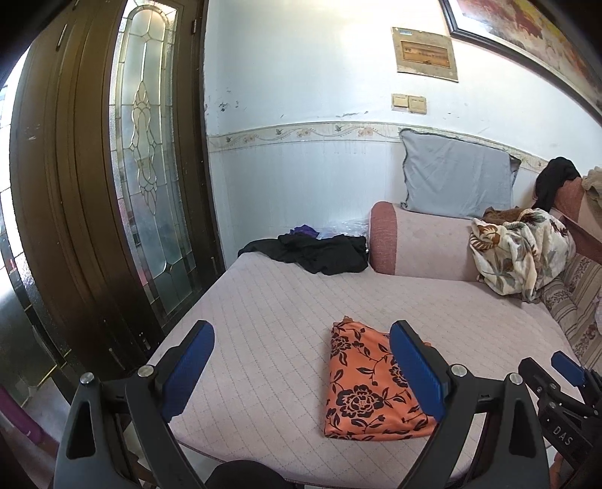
1. How far is the pink bolster at 421,241 from the pink quilted couch seat at 286,309?
a: 326 millimeters b: 1037 millimeters c: 183 millimeters d: 581 millimeters
d
2. How far off is the pink quilted couch seat at 286,309 from whoever took this picture?
a: 673 millimeters b: 1083 millimeters c: 418 millimeters
a
3. Distance of the pink bolster at 421,241 from the lens?
a: 817 millimeters b: 3233 millimeters c: 1625 millimeters d: 6432 millimeters
a
4. Can you tell how much farther the camera is from point 490,192 than from point 305,386?
a: 72 millimeters b: 343 millimeters c: 204 millimeters d: 121 millimeters
b
5. Any idea how far point 251,376 is from point 474,365?
a: 1695 millimeters b: 546 millimeters c: 962 millimeters
b
6. Which is nearer to the camera, would you say: point 262,137 or point 303,284?
a: point 303,284 b: point 262,137
a
7. How far is point 251,376 from me, looking through this camera?
a: 447 millimeters b: 227 millimeters
a
